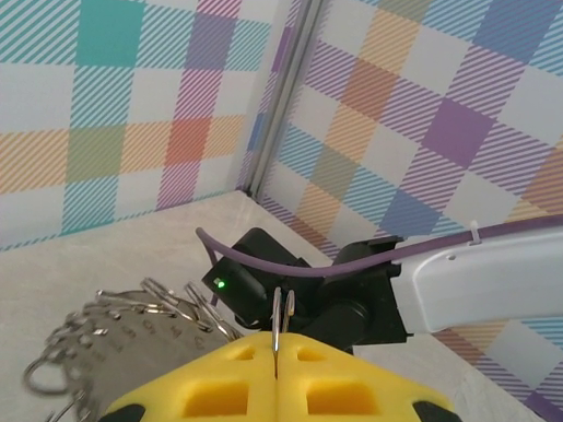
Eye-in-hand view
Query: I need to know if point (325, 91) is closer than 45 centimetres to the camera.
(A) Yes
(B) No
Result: (B)
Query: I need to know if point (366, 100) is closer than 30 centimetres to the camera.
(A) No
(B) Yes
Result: (A)
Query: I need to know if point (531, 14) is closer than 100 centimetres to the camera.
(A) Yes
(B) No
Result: (A)
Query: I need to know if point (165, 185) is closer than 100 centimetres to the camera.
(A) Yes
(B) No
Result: (A)
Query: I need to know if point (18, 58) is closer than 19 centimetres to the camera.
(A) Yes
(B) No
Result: (B)
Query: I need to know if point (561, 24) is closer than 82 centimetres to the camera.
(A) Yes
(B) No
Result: (A)
